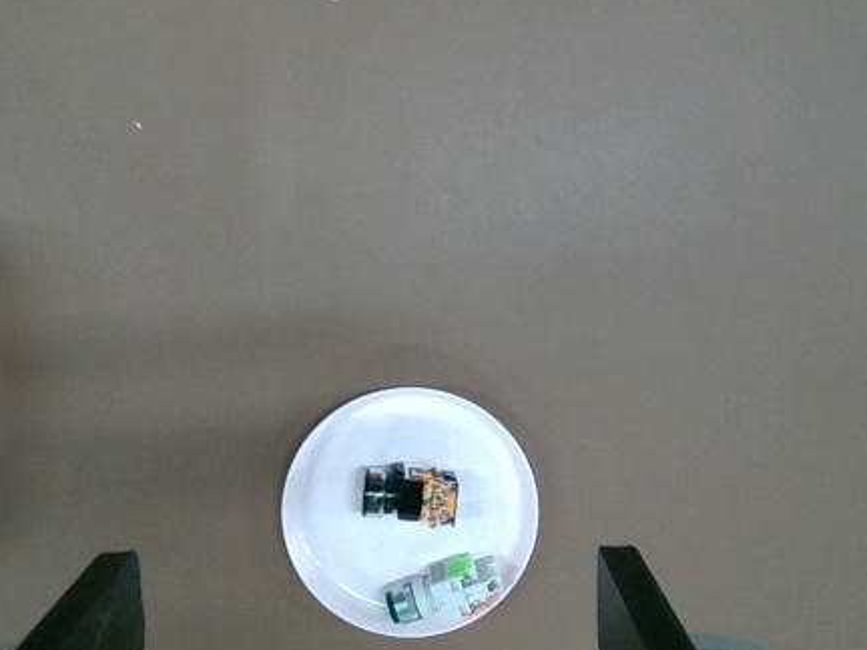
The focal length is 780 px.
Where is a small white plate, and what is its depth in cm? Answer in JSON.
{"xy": [330, 524], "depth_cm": 56.9}
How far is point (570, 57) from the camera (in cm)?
55.5
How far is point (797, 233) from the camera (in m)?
0.564
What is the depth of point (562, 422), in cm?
57.1
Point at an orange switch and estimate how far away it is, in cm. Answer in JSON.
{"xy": [410, 494], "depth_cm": 54.5}
